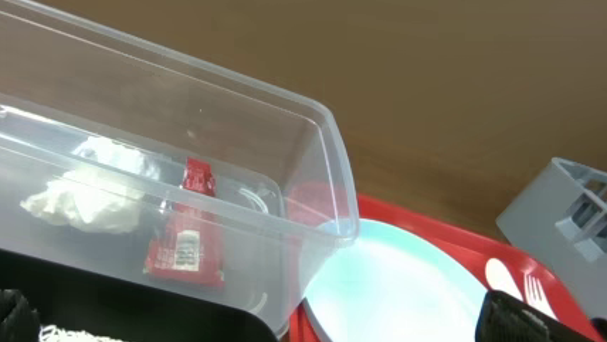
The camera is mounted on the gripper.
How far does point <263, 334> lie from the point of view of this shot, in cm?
About 25.9 cm from the camera.
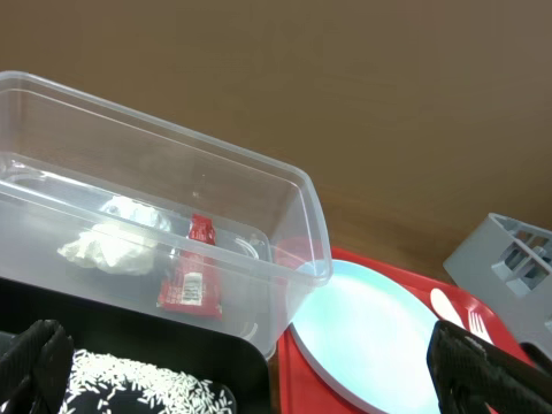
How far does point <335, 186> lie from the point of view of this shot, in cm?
About 65.7 cm from the camera.
